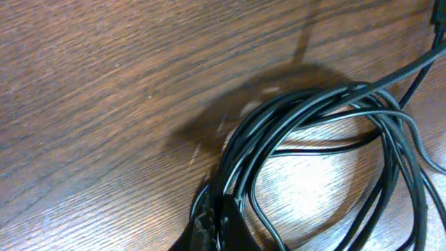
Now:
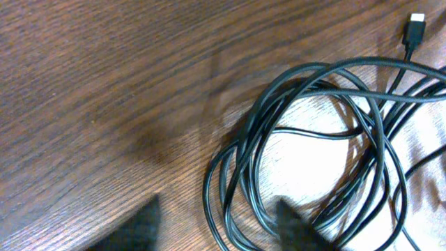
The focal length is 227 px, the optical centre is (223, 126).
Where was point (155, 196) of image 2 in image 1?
[201, 180]
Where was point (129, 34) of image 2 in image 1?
[194, 10]
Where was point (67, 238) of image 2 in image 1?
[115, 209]
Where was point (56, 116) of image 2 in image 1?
[116, 87]
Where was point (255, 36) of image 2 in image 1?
[321, 24]
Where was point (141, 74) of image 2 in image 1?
[202, 53]
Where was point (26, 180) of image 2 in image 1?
[84, 148]
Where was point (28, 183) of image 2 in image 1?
[85, 151]
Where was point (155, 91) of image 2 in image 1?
[213, 72]
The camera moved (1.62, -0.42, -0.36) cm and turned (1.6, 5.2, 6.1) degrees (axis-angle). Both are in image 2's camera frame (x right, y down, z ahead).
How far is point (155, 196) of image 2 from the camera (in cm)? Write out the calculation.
In image 1: (201, 180)
Lens distortion: small
Corrected for the turn = (201, 180) rotated by (-1.6, -5.2, -6.1) degrees = (186, 191)
Shift in x = 186 - 155 = 31 px
Pixels from centre = 186 - 223 = -37 px
Depth = (focal length · move right - pixels from centre · move ahead) / shift = (227 · 1.62 - (-37) · (-0.36)) / 31 = (367.74 - 13.32) / 31 = 354.42 / 31 = 11.4 cm
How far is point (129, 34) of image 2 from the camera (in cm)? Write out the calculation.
In image 1: (194, 10)
Lens distortion: small
Corrected for the turn = (194, 10) rotated by (-1.6, -5.2, -6.1) degrees = (161, 21)
Shift in x = 161 - 129 = 32 px
Pixels from centre = 161 - 223 = -62 px
Depth = (focal length · move right - pixels from centre · move ahead) / shift = (227 · 1.62 - (-62) · (-0.36)) / 32 = (367.74 - 22.32) / 32 = 345.42 / 32 = 10.8 cm
